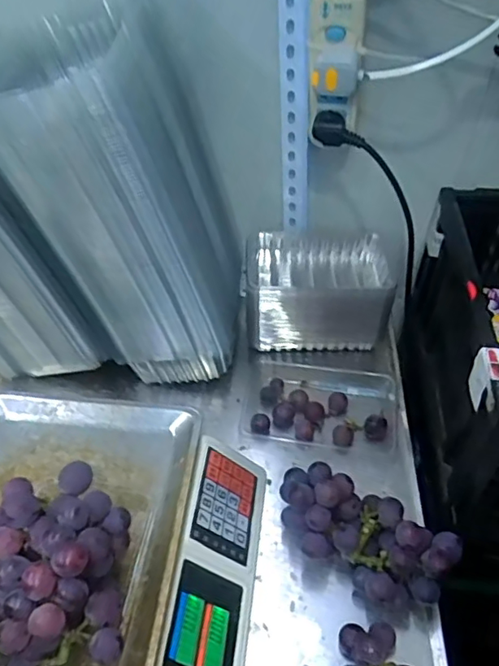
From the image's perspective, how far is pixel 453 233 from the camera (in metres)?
0.687

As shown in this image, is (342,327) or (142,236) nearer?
(142,236)

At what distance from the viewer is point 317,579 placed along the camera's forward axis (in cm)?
56.9

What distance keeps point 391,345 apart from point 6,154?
0.539m

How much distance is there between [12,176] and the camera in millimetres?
496

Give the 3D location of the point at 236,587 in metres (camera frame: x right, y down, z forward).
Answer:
(-0.013, 0.249, 0.529)

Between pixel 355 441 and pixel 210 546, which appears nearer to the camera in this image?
pixel 210 546

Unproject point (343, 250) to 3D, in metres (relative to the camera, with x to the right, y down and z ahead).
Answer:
(0.132, -0.116, 0.780)

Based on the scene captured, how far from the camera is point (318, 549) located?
0.534 meters

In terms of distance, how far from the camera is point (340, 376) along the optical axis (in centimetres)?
74.3

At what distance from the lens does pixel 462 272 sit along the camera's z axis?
2.139ft

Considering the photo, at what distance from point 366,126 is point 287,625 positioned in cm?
55.9

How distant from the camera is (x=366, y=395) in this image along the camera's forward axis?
718 millimetres

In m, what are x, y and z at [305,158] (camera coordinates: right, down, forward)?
(0.072, -0.222, 0.706)

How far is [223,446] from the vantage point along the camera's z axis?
23.87 inches

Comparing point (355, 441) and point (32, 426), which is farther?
point (355, 441)

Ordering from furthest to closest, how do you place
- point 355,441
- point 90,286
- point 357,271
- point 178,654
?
point 357,271, point 355,441, point 90,286, point 178,654

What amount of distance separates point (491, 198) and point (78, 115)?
529 millimetres

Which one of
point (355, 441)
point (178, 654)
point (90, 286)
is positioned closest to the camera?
point (178, 654)

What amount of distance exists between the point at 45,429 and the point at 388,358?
0.454 m

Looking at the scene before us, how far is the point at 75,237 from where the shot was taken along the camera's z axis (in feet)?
1.808

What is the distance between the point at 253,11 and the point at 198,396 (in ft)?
1.516

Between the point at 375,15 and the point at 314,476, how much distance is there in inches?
18.62
